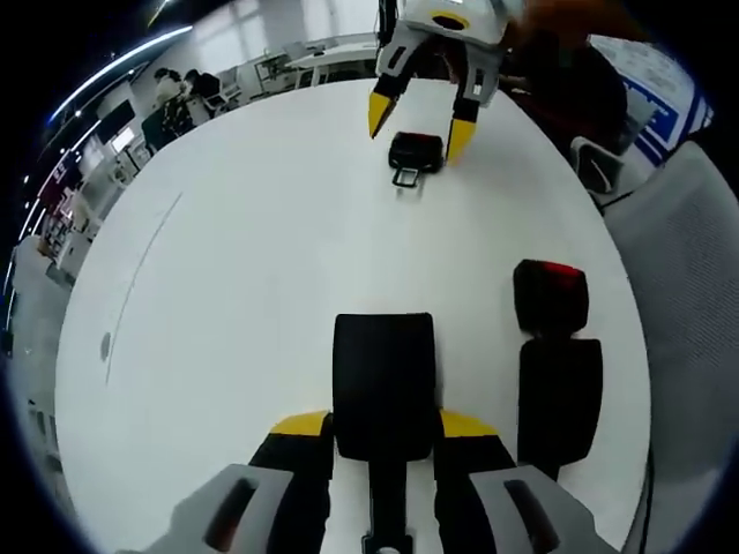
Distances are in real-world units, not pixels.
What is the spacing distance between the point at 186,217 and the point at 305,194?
17.4cm

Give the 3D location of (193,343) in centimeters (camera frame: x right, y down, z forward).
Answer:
(-15.1, 4.2, 15.4)

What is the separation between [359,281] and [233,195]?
0.20 metres

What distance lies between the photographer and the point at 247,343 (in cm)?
15.2

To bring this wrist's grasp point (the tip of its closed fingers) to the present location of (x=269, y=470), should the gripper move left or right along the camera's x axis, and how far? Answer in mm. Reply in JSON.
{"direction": "left", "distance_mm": 36}

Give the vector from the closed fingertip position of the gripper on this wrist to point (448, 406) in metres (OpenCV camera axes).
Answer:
(0.036, 0.008, 0.010)

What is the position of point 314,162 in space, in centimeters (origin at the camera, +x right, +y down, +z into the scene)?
(-7.1, -14.4, 23.7)

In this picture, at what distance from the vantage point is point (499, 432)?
0.11 meters

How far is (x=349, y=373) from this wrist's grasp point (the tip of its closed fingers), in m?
0.03

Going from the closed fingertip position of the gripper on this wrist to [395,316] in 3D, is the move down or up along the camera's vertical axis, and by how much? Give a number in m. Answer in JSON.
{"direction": "up", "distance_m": 0.047}

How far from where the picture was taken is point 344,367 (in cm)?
10.6

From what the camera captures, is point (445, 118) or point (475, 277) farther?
point (445, 118)

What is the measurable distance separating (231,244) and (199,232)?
6.6cm

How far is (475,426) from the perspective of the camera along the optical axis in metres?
0.08

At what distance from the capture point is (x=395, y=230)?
0.600ft

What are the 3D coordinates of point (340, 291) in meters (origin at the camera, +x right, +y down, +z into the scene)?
(-0.026, 0.000, 0.164)

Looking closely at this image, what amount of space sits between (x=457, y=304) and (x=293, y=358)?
11.1cm

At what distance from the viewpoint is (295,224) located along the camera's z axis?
0.20 metres

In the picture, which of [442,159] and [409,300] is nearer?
[409,300]

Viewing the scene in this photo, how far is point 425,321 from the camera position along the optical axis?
4.48 inches

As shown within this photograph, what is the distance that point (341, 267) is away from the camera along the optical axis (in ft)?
0.56

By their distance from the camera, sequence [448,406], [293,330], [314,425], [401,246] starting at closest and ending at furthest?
1. [314,425]
2. [448,406]
3. [293,330]
4. [401,246]

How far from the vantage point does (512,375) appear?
128mm

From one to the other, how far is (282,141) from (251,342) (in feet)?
0.91

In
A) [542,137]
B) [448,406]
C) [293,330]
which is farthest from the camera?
[542,137]

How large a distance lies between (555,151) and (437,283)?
0.987ft

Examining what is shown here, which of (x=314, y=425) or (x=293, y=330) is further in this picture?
(x=293, y=330)
